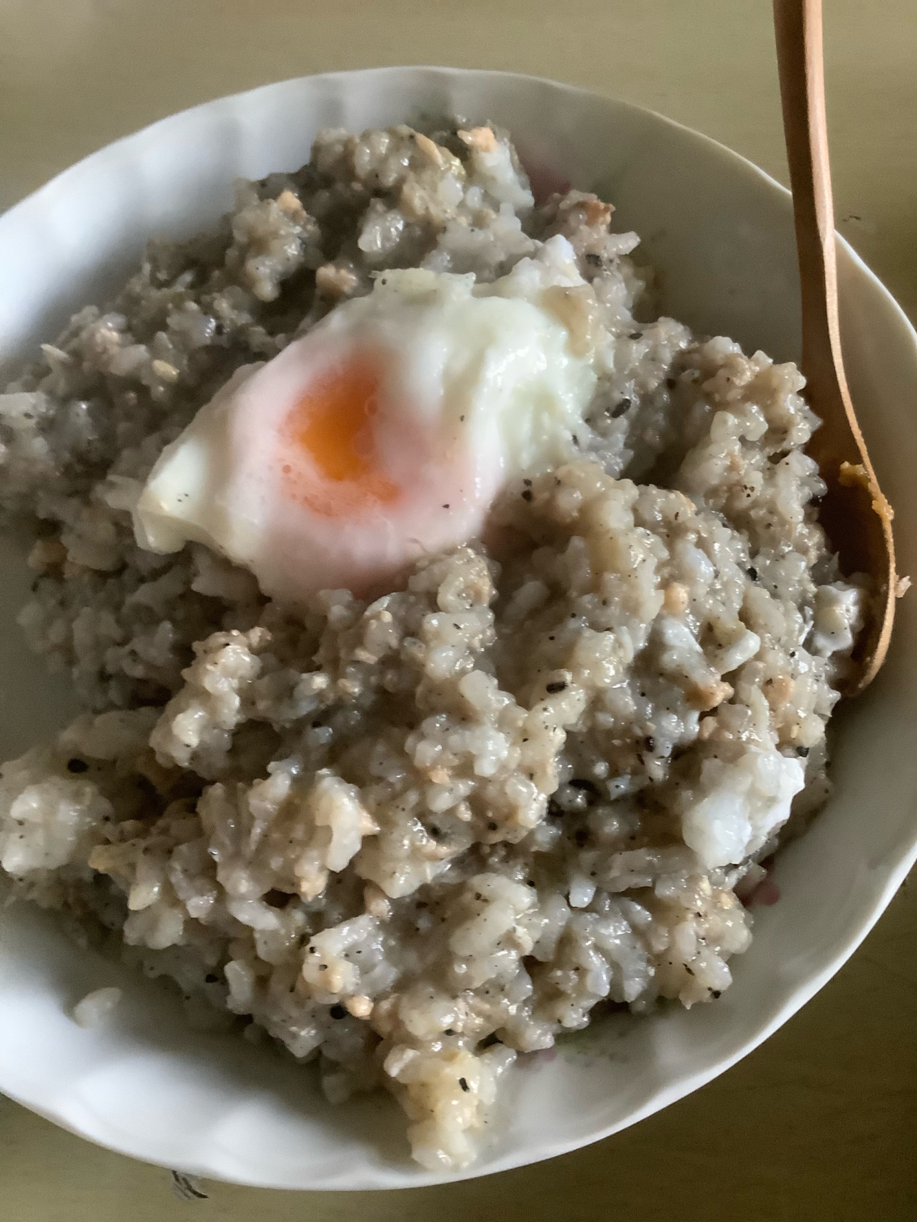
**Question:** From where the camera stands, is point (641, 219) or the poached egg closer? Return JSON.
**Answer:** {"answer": "poached egg"}

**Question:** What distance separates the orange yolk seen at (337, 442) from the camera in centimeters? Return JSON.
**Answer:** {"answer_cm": 22.9}

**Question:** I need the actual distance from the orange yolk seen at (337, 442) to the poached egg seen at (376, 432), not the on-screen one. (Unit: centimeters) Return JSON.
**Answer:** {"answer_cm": 0.7}

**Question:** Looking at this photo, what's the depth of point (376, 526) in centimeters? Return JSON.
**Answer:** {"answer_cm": 22.7}

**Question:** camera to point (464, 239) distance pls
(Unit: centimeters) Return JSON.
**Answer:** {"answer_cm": 24.8}

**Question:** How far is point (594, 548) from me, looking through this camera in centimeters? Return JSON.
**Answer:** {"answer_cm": 21.8}

